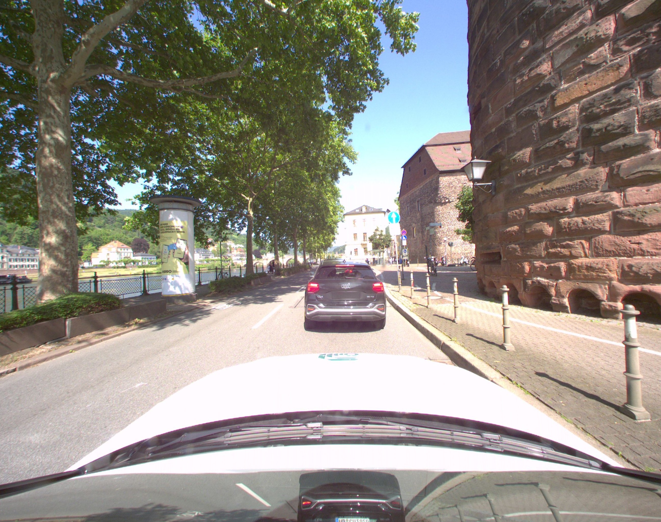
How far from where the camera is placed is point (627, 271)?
14.1 feet

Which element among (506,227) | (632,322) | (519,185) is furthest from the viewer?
(506,227)

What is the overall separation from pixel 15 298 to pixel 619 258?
50.3ft

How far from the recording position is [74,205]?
6248 millimetres

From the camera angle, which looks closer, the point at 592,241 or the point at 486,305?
the point at 592,241

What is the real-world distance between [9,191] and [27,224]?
173 centimetres

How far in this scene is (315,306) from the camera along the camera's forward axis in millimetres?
4977

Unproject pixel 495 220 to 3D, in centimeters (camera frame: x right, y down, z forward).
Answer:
(424, -102, 653)

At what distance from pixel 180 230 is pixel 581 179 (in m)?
12.3

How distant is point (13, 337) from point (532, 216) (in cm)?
1055

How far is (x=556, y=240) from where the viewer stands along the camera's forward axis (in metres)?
5.14

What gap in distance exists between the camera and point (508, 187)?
20.0ft

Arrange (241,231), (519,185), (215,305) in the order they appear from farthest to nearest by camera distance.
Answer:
(241,231) > (215,305) > (519,185)

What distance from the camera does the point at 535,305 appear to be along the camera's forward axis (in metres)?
5.75

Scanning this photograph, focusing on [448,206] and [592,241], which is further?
[448,206]

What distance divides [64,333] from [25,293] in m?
5.06

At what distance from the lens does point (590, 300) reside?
505cm

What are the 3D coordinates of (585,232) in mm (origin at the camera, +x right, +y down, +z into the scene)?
(4799, -516, 4732)

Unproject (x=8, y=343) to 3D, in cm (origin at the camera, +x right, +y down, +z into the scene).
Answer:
(-578, 146, 437)

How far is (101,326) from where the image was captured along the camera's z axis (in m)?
6.05

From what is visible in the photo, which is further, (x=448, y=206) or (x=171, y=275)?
(x=448, y=206)

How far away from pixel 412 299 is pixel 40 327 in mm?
8749

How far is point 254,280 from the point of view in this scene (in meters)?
17.3
